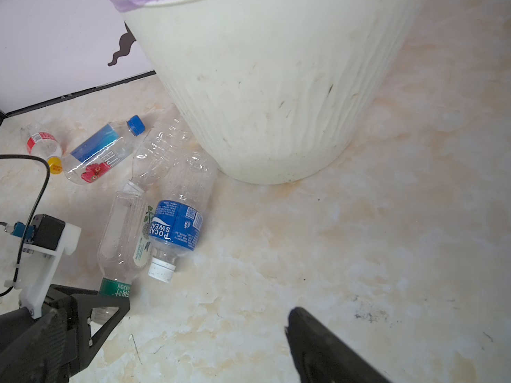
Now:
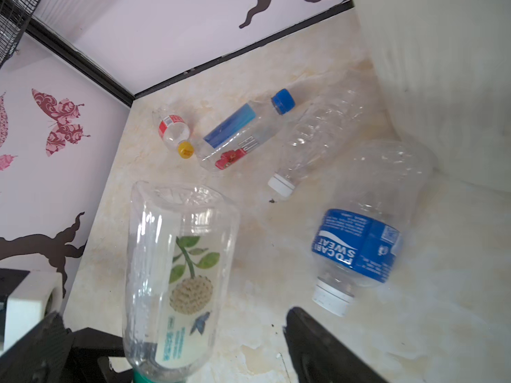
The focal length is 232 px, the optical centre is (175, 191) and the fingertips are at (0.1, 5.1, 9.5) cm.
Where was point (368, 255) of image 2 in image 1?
[178, 228]
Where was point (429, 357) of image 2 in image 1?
[220, 298]
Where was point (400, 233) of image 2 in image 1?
[197, 212]
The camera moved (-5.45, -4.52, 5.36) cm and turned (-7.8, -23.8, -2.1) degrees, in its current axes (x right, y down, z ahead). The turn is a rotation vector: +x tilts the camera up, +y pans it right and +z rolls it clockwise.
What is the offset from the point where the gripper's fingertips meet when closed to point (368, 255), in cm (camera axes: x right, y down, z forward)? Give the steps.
Same point in image 1: (178, 228)
Lens distortion: small
With the camera's turn undone = (178, 228) rotated by (7.8, 23.8, 2.1) degrees = (279, 200)
Parallax in x = 279 - 368 = -89 px
Pixels from centre = 279 - 175 = 104 px
Depth = (focal length * move right - pixels from centre * move ahead) / parallax = (232 * (-5.45) - 104 * 5.36) / (-89) = (-1264.4 - 557.44) / (-89) = -1821.84 / (-89) = 20.5 cm
Right of the camera: about 17.2 cm
Down from the camera: about 5.2 cm
From the fingertips = (right, down, depth) - fingertips = (17.2, 5.2, 20.5) - (0.1, 5.1, 9.5) = (17.1, 0.1, 11.0) cm
Would the fingertips close on that exact spot? no
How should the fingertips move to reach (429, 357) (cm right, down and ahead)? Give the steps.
Same point in image 1: (220, 298)
Lens distortion: small
With the camera's turn undone = (220, 298) rotated by (7.8, 23.8, 2.1) degrees = (325, 281)
Parallax in x = 325 - 429 = -104 px
Pixels from centre = 325 - 175 = 150 px
Depth = (focal length * move right - pixels from centre * move ahead) / parallax = (232 * (-5.45) - 150 * 5.36) / (-104) = (-1264.4 - 804) / (-104) = -2068.4 / (-104) = 19.9 cm
Right of the camera: about 21.8 cm
Down from the camera: about 13.4 cm
From the fingertips = (right, down, depth) - fingertips = (21.8, 13.4, 19.9) - (0.1, 5.1, 9.5) = (21.7, 8.3, 10.4) cm
Would the fingertips close on that exact spot? no
